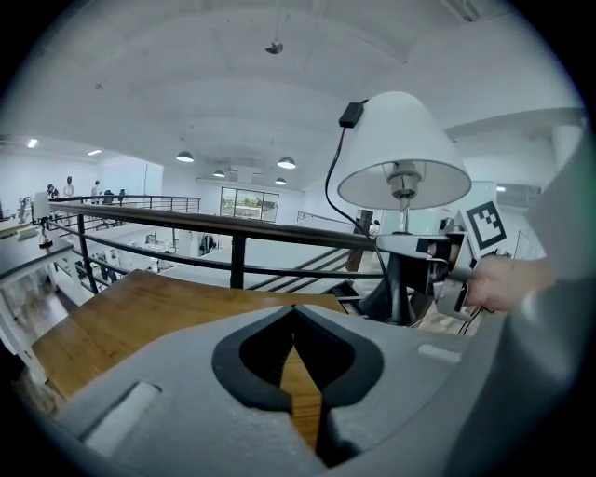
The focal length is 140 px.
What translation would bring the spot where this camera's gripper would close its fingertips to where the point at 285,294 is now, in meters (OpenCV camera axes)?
(-0.055, 0.209, 0.497)

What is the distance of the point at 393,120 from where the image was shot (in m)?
0.13

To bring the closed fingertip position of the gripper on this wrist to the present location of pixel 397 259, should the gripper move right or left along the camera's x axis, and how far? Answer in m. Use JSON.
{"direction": "right", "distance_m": 0.152}

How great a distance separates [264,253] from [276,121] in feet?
11.98

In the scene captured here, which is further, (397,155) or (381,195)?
(381,195)

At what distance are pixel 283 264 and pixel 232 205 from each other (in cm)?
505.8

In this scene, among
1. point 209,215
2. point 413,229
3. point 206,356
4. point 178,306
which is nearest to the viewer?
point 206,356

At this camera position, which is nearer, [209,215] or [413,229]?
[209,215]

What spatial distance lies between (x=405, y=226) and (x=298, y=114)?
4.16 meters

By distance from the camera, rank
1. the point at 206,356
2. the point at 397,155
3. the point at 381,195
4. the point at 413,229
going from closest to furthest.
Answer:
the point at 206,356, the point at 397,155, the point at 381,195, the point at 413,229

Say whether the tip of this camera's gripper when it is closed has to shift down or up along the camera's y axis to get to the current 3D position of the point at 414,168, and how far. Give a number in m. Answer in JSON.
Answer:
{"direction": "up", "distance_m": 0.170}

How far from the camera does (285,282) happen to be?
2.41 m

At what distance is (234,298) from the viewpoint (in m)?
0.51

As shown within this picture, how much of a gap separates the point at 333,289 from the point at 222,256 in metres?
2.00

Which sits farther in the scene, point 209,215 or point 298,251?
point 298,251

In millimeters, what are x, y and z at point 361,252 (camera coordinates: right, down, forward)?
(1154, 280, 2321)

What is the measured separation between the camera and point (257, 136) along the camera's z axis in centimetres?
395.2

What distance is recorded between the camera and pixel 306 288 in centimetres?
243.4

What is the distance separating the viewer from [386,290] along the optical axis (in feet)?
0.66

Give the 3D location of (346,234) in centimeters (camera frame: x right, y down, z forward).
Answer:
(26.7, -1.4, 71.0)

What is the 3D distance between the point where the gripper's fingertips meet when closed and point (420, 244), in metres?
0.17

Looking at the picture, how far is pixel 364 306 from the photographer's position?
231 millimetres

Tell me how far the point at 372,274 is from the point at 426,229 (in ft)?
10.30

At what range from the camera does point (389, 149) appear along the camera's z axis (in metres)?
0.13

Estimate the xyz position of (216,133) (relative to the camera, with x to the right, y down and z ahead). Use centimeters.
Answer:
(-262.3, -342.6, 366.6)

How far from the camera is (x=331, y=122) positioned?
306.4 cm

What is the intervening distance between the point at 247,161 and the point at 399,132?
6.53 m
